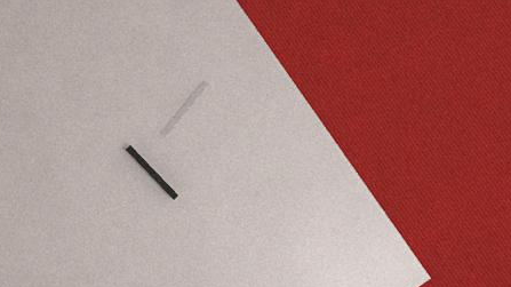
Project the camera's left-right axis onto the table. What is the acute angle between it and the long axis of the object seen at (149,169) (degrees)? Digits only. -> 45
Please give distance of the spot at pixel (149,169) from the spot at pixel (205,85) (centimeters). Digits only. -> 15.3
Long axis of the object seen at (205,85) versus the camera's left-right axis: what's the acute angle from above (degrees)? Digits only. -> 52
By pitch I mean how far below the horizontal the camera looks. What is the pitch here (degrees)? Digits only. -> 81
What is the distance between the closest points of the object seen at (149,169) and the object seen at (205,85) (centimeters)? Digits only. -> 4.4
